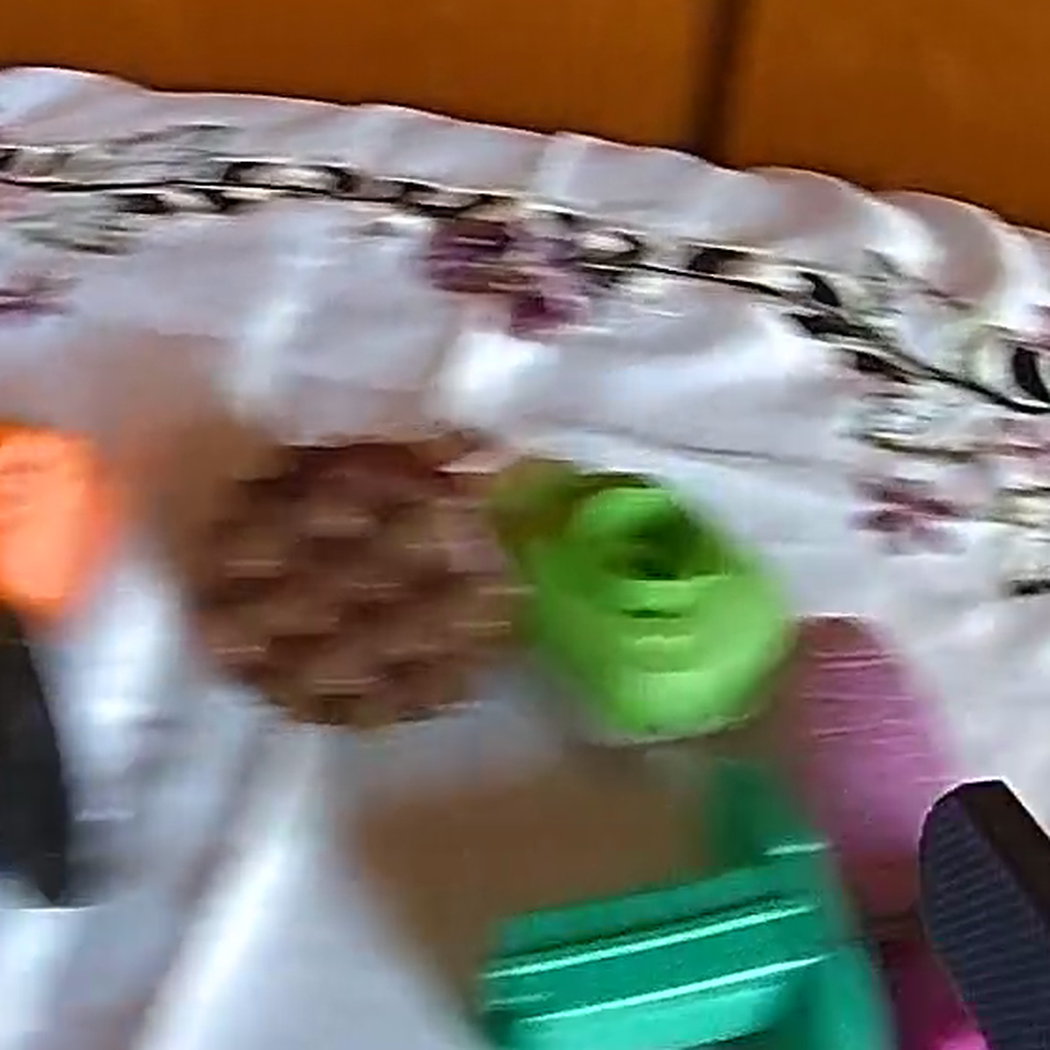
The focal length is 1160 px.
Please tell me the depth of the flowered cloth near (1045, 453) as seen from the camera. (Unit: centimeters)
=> Seen from the camera, the flowered cloth near (1045, 453) lies at a depth of 30.8 cm.
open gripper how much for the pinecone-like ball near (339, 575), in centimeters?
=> The span of the pinecone-like ball near (339, 575) from edge to edge is 6.4 cm.
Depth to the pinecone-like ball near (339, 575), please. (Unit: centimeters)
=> Measured from the camera, the pinecone-like ball near (339, 575) is 21.8 cm away.
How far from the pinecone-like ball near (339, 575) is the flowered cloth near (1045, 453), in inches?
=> From the flowered cloth near (1045, 453) to the pinecone-like ball near (339, 575) it is 8.5 in.
